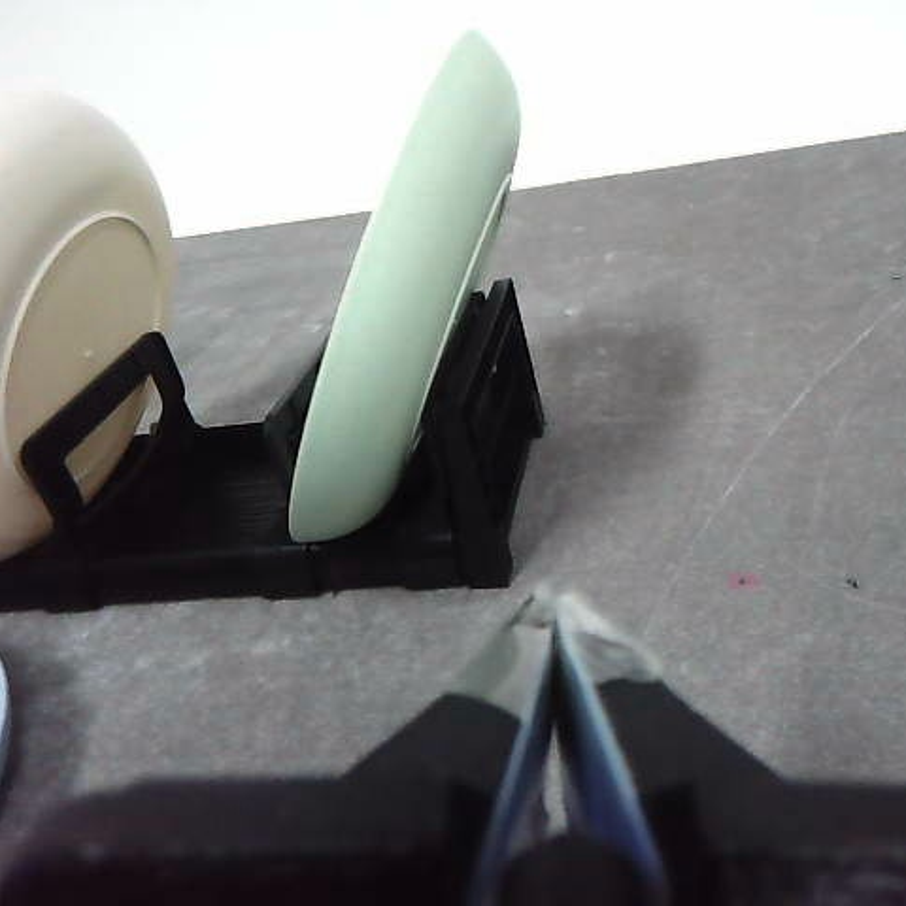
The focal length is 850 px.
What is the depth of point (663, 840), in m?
0.067
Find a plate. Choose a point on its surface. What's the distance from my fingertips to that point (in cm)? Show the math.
Where the fingertips would meet: pixel (555, 614), depth ≈ 13.4 cm
Plate: pixel (431, 231), depth ≈ 24.4 cm
Ahead = object depth - fingertip depth = 24.4 - 13.4 = 11.0 cm
Right of the fingertips ≈ -3.6 cm
Down from the fingertips ≈ -8.9 cm
Total distance = sqrt(ahead^2 + right^2 + down^2) = sqrt(11.0^2 + (-3.6)^2 + (-8.9)^2) = 14.6 cm
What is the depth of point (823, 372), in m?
0.412
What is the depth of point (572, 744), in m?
0.106
